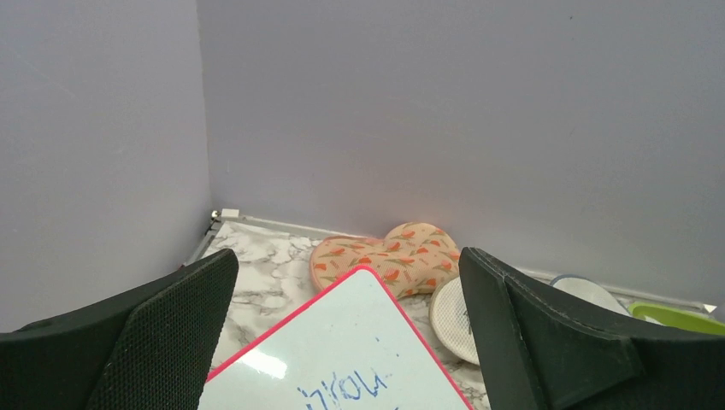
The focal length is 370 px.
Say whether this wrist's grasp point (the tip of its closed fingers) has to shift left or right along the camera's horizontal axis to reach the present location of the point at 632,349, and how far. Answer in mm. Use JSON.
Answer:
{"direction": "right", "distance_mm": 49}

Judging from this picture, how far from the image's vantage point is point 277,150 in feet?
2.36

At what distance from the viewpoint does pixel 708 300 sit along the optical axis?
860 millimetres

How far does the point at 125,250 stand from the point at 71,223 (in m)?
0.12

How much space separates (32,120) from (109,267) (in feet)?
0.73

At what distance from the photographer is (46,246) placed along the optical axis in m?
0.37

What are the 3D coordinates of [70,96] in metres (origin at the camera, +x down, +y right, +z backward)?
(-0.113, -0.294, -0.364)

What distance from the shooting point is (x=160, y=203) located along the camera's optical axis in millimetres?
583

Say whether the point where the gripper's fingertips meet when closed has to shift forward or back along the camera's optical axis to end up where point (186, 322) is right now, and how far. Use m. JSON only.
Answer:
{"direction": "back", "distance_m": 0.044}

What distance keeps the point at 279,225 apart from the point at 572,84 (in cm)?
61.0

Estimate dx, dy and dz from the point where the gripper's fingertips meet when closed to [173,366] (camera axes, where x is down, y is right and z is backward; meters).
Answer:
(0.024, -0.044, 0.051)

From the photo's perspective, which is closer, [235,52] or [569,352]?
[569,352]

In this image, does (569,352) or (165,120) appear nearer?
(569,352)

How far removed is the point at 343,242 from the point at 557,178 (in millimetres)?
431

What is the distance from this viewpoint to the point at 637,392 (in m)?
0.06

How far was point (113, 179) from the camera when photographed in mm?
455

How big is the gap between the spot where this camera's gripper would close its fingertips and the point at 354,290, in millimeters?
332

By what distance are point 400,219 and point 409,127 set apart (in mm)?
208

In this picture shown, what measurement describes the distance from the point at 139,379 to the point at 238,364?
0.29 metres

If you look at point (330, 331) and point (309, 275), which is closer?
point (330, 331)

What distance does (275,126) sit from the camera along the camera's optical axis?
0.69 meters

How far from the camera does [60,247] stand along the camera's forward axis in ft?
1.28

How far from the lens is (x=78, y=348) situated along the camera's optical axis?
0.07 meters

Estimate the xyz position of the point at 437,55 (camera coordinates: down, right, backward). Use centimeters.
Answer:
(-25.0, 11.6, -59.9)

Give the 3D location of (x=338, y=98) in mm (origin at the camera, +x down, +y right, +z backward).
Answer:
(-196, -48, -652)

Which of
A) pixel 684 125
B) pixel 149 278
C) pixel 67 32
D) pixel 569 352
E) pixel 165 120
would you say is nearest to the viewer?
pixel 569 352

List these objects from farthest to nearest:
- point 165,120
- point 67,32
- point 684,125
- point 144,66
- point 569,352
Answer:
point 684,125
point 165,120
point 144,66
point 67,32
point 569,352
